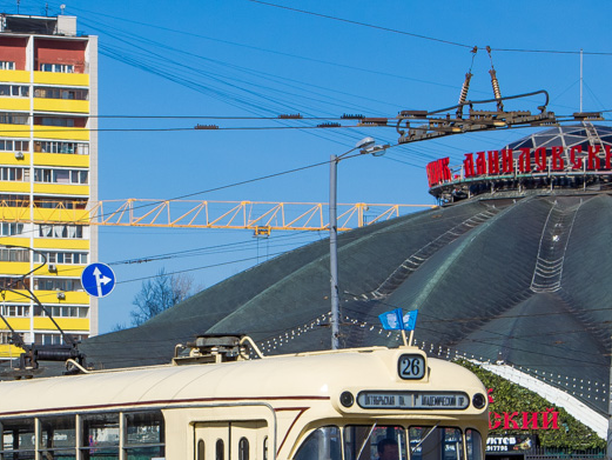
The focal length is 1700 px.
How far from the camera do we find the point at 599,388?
69329 mm

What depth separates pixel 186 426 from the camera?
16.0 m

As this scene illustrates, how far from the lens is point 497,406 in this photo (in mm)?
63108

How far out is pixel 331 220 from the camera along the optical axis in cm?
3739

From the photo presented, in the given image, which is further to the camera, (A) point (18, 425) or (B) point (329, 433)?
(A) point (18, 425)

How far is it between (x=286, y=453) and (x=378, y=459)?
886mm

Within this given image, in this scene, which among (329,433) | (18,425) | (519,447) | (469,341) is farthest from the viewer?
(469,341)

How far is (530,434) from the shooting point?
62.0 m

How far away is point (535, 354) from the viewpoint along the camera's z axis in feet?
239

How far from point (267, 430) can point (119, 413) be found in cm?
206

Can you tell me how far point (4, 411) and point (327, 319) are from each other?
60.6 m

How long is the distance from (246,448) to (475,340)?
60.1 metres

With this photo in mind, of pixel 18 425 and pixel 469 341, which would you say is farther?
pixel 469 341

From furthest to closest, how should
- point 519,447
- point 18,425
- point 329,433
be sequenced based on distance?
point 519,447, point 18,425, point 329,433

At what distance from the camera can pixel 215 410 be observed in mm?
15802

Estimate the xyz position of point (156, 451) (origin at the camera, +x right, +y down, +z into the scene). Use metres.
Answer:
(-1.44, 2.14, 16.32)

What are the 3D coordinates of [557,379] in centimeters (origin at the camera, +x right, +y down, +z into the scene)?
(1011, 603, 6927)

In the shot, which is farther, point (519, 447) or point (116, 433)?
point (519, 447)

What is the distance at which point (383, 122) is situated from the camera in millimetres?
27263

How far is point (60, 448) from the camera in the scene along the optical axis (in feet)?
57.6

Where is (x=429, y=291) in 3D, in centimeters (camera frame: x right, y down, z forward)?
(579, 289, 8061)

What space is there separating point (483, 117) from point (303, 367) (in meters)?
11.4

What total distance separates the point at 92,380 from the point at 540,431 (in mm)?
46246
